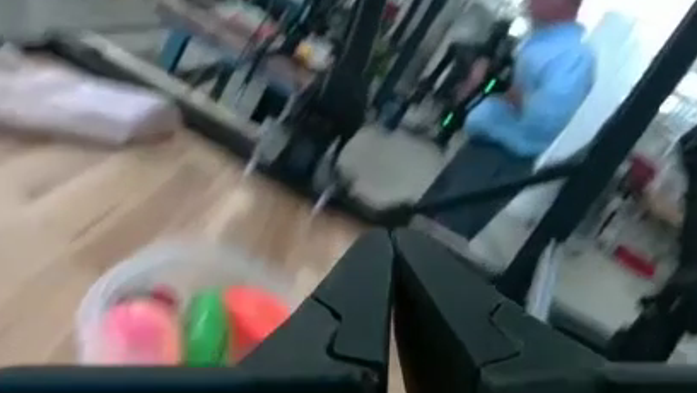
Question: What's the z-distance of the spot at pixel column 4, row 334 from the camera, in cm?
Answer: 30.8 cm.

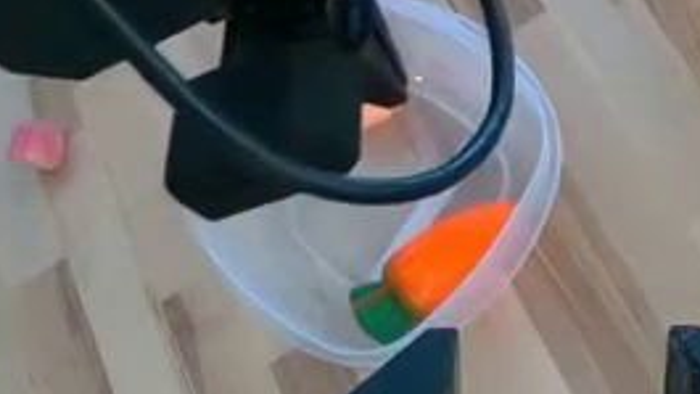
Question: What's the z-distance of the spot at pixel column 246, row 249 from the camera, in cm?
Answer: 48.3 cm.

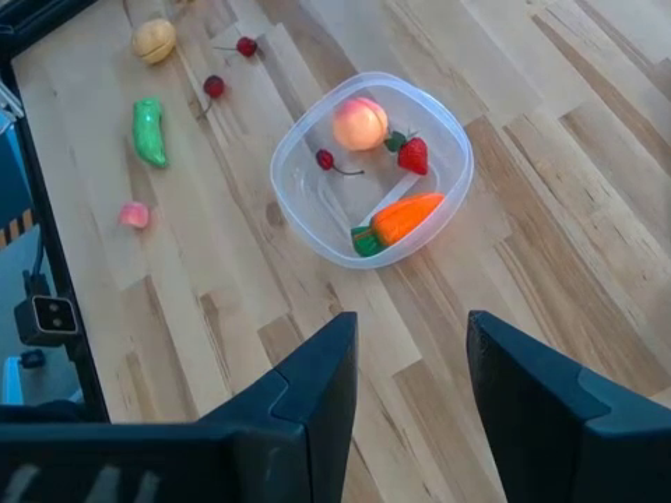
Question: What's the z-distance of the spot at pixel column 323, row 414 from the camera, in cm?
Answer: 6.7 cm.

